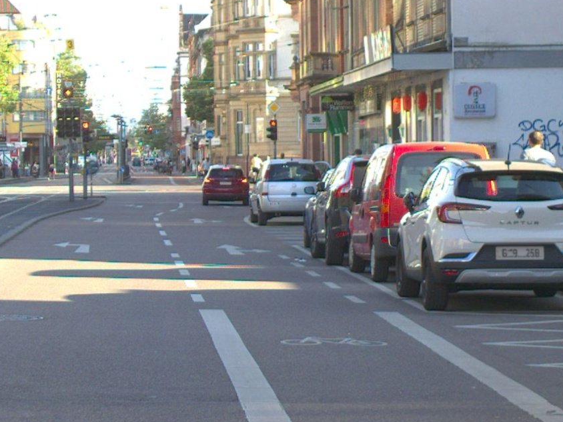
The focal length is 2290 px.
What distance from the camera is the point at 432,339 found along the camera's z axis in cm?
2039

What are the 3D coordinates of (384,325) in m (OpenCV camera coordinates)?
(0.99, 1.10, 22.16)

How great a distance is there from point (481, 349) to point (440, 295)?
4033mm

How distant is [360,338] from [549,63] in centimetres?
3458

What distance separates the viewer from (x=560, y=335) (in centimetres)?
2141

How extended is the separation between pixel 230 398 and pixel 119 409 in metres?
0.94

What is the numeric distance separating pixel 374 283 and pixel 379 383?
13.5m

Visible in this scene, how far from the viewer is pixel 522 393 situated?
1582cm

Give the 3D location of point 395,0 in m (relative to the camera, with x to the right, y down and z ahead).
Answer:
(3.45, -6.35, 69.52)

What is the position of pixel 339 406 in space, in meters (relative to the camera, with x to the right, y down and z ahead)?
(0.38, 1.25, 14.80)

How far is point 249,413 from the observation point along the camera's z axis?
14.3 m

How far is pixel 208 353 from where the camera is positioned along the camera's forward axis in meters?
18.5

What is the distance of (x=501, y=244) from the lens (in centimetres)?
2310

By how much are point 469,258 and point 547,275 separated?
0.80m

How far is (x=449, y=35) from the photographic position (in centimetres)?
5783

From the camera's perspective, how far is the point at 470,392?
15.8 meters

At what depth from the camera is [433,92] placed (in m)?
60.6
